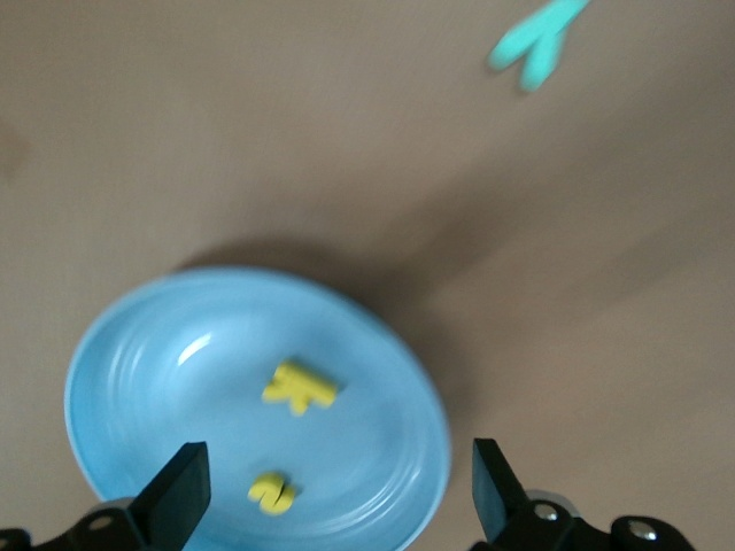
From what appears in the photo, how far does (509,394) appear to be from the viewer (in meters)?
0.230

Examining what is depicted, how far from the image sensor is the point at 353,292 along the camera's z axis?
21.6 centimetres

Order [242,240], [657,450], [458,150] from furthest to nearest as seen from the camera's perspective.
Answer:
[657,450]
[242,240]
[458,150]

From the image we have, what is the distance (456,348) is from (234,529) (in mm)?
177

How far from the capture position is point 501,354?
22.2 cm

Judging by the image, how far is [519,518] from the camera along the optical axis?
103 millimetres

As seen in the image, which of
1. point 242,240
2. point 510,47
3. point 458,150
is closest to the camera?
point 510,47

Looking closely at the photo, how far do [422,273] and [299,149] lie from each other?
0.079 metres

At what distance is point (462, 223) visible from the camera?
7.88 inches

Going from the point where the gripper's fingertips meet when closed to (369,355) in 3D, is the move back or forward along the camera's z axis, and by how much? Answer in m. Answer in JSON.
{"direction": "forward", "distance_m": 0.052}

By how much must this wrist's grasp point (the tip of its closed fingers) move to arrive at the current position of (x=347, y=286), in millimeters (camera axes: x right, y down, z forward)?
(-1, -59, 51)

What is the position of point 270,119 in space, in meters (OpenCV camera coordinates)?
(-0.043, -0.069, 0.191)

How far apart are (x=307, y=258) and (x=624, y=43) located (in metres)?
0.157

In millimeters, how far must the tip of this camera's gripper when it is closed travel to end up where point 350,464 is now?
93

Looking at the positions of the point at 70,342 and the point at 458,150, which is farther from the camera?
the point at 70,342

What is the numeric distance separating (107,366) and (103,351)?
0.010m

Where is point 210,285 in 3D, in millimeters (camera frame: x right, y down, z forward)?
(-74, 2, 204)

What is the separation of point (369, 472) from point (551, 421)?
0.337 ft

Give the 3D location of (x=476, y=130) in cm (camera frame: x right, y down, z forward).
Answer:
(4.4, -6.3, 18.6)

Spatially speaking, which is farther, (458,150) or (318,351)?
(318,351)

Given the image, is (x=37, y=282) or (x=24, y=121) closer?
(x=24, y=121)

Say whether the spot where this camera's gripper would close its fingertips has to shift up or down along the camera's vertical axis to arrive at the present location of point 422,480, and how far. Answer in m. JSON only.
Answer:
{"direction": "down", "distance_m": 0.043}

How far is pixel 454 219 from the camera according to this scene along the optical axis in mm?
200

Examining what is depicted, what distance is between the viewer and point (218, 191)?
0.204 metres

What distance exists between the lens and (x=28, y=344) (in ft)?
0.799

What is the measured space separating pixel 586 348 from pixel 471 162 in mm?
108

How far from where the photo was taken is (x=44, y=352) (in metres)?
0.245
